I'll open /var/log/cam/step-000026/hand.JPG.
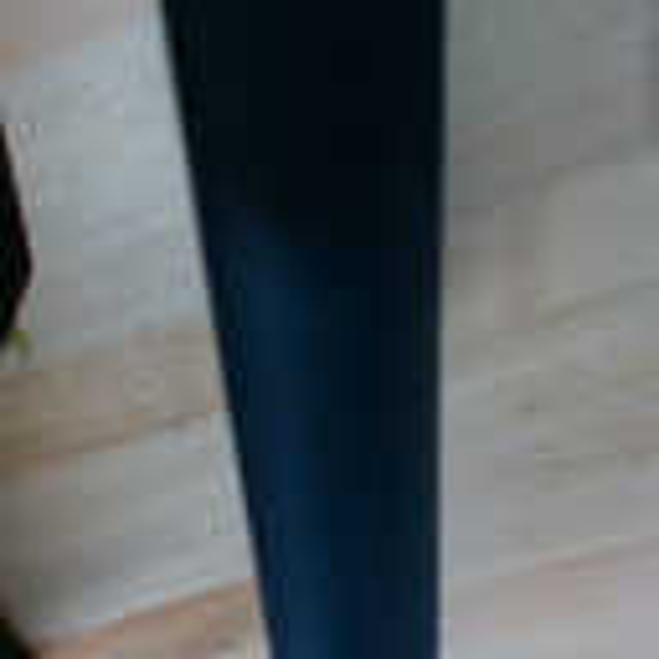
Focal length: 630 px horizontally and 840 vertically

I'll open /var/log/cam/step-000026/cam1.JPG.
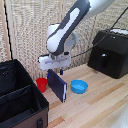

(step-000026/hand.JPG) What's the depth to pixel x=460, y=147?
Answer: The depth of pixel x=460, y=147 is 7.7 inches.
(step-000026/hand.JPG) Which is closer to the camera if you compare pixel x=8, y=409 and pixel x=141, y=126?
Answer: Of pixel x=141, y=126 and pixel x=8, y=409, the one nearer the lens is pixel x=141, y=126.
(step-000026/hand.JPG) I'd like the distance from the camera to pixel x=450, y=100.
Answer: The z-distance from the camera to pixel x=450, y=100 is 7.4 inches.
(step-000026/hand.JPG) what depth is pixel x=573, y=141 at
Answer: The camera's distance to pixel x=573, y=141 comes out to 7.8 inches.
